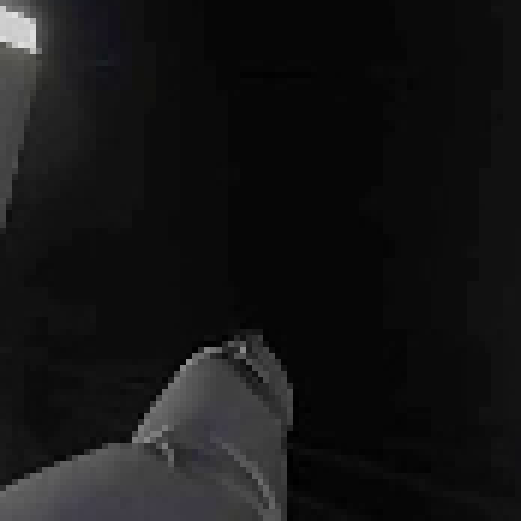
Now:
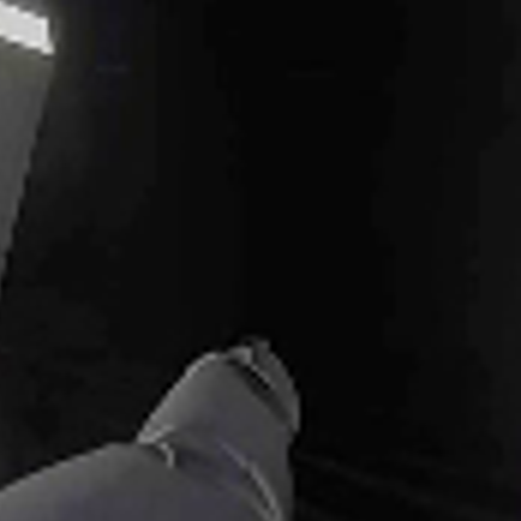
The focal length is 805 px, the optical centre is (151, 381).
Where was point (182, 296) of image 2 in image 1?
[173, 289]
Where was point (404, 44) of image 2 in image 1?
[390, 31]
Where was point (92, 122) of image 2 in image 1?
[82, 119]
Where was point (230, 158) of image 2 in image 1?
[219, 150]
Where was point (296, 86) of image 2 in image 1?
[283, 76]
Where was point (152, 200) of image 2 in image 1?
[142, 195]
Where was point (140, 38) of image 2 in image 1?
[129, 33]
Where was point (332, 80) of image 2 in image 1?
[319, 69]
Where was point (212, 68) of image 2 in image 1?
[199, 61]
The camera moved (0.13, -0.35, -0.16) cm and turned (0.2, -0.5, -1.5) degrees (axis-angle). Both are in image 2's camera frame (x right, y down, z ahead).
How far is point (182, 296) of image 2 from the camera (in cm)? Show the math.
Same point in image 1: (173, 289)
Lens distortion: too large to triangulate
Depth ≈ 171.3 cm
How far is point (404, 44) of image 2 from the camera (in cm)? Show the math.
Same point in image 1: (390, 31)
Lens distortion: too large to triangulate
Depth ≈ 144.5 cm
